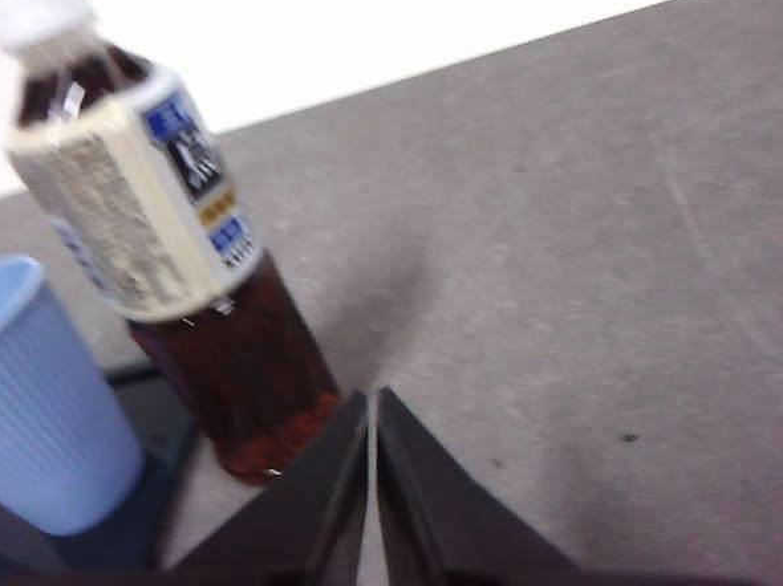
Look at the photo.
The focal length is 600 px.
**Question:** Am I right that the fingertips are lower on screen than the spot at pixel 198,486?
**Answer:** No

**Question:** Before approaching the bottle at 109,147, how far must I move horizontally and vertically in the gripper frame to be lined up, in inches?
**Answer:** 3.1 in to the left, 1.6 in up

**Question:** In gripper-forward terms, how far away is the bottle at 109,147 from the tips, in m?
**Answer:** About 0.074 m

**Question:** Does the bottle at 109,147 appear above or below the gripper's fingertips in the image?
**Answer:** Above

